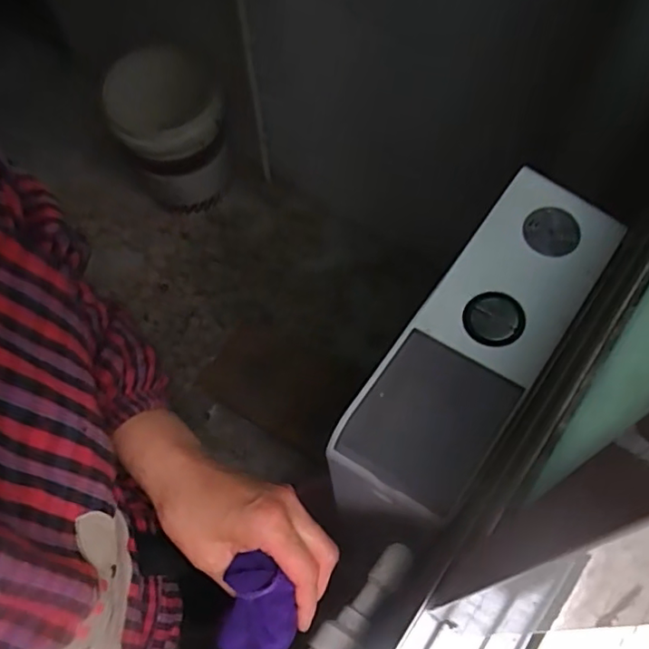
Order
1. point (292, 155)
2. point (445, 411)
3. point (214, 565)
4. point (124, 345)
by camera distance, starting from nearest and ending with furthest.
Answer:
point (214, 565) → point (124, 345) → point (445, 411) → point (292, 155)

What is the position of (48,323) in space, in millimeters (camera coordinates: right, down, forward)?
(-127, 2, 279)

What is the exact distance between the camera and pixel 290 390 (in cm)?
154.6

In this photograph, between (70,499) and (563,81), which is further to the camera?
(563,81)

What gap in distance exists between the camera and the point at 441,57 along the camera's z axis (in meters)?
1.238

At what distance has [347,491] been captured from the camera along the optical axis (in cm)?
56.1

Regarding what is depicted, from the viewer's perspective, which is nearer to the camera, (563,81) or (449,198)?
(563,81)

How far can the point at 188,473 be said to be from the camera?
36.9cm

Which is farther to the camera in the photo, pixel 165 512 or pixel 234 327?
pixel 234 327

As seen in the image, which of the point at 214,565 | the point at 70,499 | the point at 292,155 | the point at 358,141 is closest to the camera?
the point at 70,499

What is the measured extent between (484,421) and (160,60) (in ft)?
4.603

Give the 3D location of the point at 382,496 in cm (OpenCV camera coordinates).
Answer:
(5.3, 15.7, 50.7)

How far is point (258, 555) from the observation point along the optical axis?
0.354 m

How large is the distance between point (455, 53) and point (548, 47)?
0.183 m

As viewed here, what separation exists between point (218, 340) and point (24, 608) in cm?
140.4

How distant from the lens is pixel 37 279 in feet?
0.924

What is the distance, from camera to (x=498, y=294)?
0.544 meters

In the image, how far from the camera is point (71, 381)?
28.1 centimetres

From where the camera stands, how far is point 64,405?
0.271 m

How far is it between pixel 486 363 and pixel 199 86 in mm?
1195

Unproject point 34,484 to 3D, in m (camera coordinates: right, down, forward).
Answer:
(-0.123, 0.070, 0.245)

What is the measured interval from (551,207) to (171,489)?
441 millimetres

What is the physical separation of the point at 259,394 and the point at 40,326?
129.4 cm
